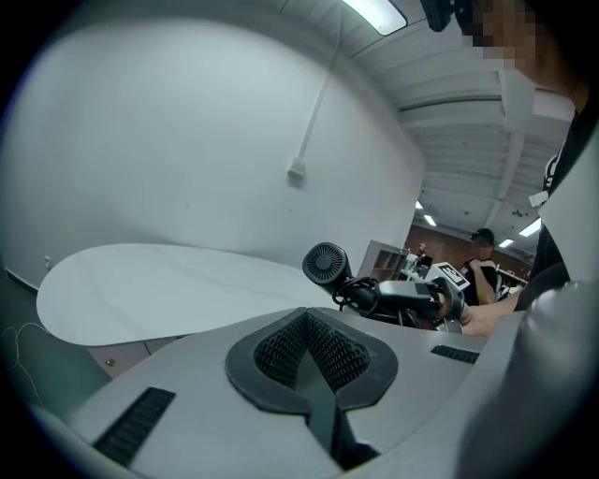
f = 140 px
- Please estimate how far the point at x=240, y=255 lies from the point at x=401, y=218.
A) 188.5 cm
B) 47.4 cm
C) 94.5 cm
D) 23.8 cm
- A) 188.5 cm
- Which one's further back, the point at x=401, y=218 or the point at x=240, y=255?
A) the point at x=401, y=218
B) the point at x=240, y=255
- A) the point at x=401, y=218
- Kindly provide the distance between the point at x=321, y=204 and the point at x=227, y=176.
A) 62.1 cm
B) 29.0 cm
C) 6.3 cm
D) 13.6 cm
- A) 62.1 cm
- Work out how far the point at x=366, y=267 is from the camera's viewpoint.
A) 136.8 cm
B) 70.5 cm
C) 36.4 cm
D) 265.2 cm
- A) 136.8 cm
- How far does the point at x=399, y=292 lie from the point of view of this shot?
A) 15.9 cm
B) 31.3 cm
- A) 15.9 cm
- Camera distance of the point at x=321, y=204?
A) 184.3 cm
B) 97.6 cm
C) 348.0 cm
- B) 97.6 cm
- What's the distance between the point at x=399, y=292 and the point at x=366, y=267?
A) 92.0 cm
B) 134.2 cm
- B) 134.2 cm
